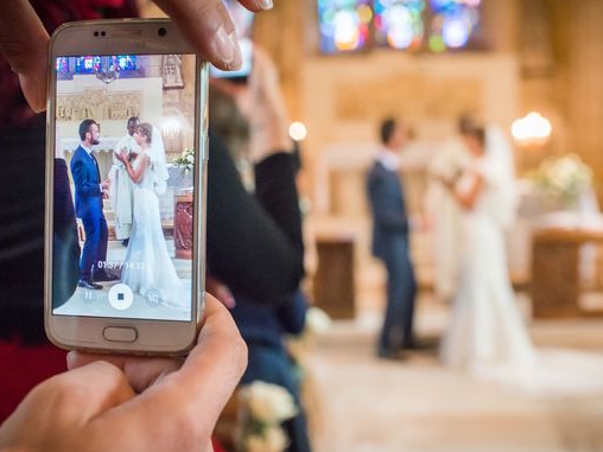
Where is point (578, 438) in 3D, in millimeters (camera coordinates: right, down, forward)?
(1287, 987, 3266)

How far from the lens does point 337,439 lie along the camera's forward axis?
3298 millimetres

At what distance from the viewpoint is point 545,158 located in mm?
10370

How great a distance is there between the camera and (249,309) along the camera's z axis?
92 cm

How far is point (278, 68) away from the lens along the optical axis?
10.3 meters

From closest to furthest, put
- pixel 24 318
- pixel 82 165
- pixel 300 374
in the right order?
pixel 82 165 < pixel 24 318 < pixel 300 374

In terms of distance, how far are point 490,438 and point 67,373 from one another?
3180mm

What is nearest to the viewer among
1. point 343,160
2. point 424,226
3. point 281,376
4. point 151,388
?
point 151,388

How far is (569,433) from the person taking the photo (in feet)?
10.9

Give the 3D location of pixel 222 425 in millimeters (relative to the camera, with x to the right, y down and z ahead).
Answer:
(-150, 379, 1326)

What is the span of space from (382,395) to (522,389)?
32.5 inches

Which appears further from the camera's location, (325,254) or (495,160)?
(325,254)

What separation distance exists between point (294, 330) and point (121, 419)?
1004mm

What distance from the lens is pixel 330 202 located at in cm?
912

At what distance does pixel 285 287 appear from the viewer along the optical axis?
764 mm

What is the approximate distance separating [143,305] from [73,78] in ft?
0.47

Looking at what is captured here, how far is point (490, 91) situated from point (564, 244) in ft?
15.0

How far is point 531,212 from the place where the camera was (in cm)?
756

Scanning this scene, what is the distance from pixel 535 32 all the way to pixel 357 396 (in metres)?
8.23

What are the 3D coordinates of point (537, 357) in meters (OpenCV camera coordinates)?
(1.61, 0.90, 4.79)

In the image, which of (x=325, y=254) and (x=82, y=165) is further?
(x=325, y=254)

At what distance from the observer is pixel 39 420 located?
327 millimetres
